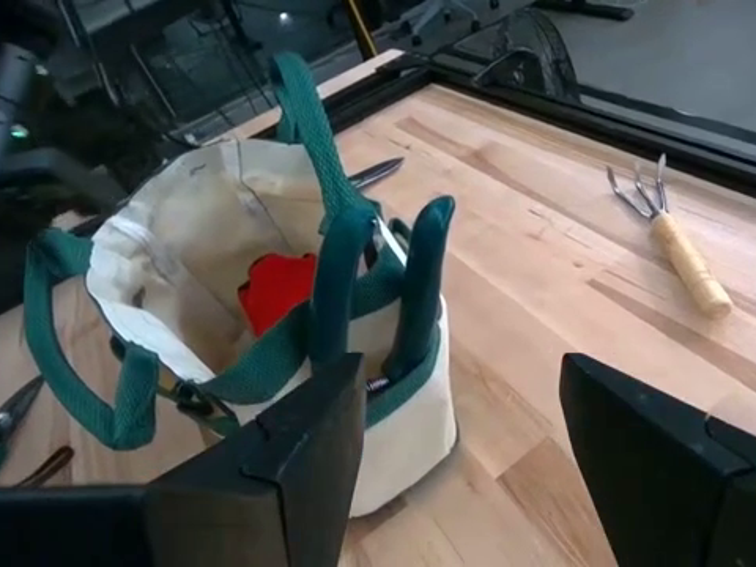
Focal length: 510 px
### Estimate how much forward motion is left before the fingertips draw even with the wooden handle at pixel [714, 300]. Reply in plain English.
The fingertips would draw even with the wooden handle after a forward move of 0.170 m.

### State the lateral offset of the wooden handle with respect to the gripper tips. Reply in plain English.
Taken left-right from the claw, the wooden handle is located 0.154 m to the right.

